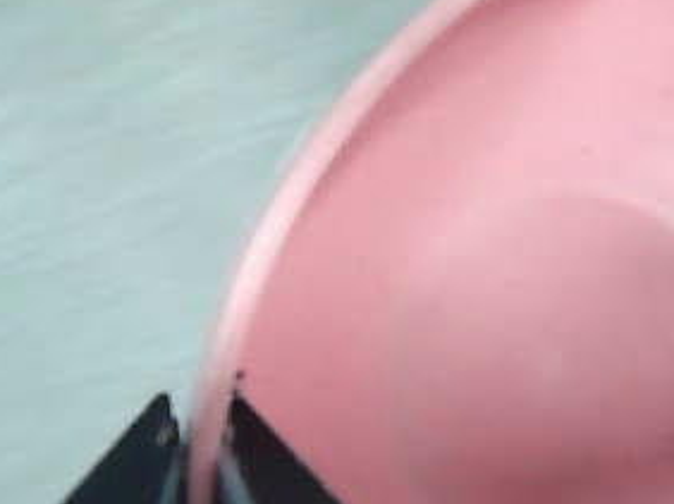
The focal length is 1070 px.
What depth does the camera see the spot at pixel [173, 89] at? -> 29.1 cm.
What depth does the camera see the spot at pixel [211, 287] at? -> 29.7 cm.
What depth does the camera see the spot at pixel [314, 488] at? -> 10.6 cm.
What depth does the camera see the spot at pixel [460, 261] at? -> 18.3 cm.
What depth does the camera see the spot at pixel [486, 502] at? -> 18.6 cm.
